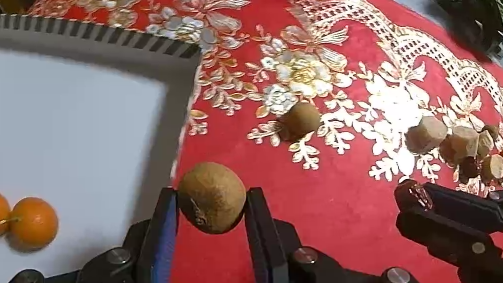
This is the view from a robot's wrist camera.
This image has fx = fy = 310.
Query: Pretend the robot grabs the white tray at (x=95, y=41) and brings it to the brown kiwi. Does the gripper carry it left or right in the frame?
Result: right
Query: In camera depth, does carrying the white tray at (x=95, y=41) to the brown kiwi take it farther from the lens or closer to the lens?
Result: closer
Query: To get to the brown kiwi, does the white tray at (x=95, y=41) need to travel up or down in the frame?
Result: down
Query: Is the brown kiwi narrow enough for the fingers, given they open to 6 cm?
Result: yes
